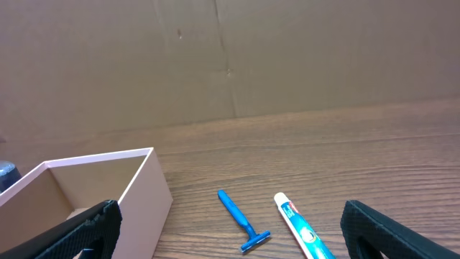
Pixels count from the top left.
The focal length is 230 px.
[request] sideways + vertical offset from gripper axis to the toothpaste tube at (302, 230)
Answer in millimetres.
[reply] Right: 85 millimetres, down: 148 millimetres
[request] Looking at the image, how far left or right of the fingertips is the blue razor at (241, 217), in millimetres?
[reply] Right: 16 millimetres
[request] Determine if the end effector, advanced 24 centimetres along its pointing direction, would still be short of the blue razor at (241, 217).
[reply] Nope
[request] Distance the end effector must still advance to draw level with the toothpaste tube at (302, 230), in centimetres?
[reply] 12 centimetres
